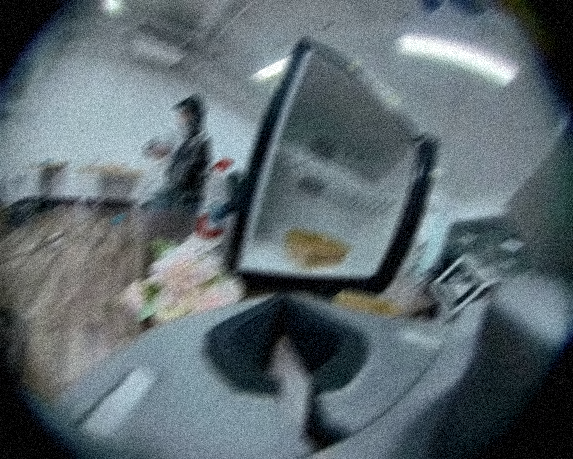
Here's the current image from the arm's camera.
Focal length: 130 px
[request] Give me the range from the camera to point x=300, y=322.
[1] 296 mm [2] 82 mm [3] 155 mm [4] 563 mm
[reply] [2]
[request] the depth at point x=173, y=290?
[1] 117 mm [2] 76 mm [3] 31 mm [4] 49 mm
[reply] [1]
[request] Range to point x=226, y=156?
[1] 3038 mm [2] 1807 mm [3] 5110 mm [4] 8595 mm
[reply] [1]
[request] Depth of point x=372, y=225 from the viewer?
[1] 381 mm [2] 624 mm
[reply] [1]
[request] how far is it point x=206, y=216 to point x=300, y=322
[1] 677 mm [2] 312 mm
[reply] [2]
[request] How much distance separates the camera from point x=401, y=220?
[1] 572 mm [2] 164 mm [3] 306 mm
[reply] [3]
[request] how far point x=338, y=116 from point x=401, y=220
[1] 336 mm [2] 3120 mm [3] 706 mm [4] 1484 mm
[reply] [1]
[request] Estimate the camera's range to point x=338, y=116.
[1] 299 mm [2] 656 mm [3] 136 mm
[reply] [1]
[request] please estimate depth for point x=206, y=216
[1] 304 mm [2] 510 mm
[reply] [1]
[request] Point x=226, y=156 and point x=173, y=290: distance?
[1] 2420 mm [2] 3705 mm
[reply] [2]
